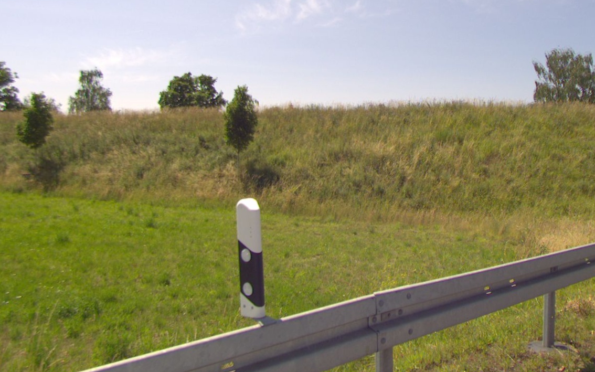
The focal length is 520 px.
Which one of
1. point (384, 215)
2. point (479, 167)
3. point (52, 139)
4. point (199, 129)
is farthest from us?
point (52, 139)

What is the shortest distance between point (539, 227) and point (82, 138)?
33178 mm

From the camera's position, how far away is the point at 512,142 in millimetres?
30546

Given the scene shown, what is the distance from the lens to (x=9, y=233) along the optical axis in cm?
2059

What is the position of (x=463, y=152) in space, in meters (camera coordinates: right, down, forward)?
(9.91, -1.91, 30.22)

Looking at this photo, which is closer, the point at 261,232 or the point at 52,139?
the point at 261,232

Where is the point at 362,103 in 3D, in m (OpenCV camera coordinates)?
(4.75, -5.78, 37.27)

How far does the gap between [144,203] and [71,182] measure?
7.51m

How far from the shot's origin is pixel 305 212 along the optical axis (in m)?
28.5

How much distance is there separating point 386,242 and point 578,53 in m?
68.9

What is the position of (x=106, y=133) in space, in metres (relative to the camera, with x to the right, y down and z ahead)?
(-14.50, -3.89, 41.58)

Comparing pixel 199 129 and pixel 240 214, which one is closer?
pixel 240 214

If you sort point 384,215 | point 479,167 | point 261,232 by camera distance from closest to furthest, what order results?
point 261,232 → point 384,215 → point 479,167

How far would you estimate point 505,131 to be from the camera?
31.8 metres

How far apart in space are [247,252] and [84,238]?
6.50 meters

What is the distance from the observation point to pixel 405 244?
19927mm

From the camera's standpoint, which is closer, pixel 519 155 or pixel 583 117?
pixel 519 155

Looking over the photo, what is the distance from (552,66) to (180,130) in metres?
60.8

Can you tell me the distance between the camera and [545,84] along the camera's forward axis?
246ft

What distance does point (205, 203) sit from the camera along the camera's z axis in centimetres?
3067

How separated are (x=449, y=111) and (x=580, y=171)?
9092 mm

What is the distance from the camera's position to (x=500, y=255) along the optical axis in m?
17.2

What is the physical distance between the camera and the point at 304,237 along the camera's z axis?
69.2 ft
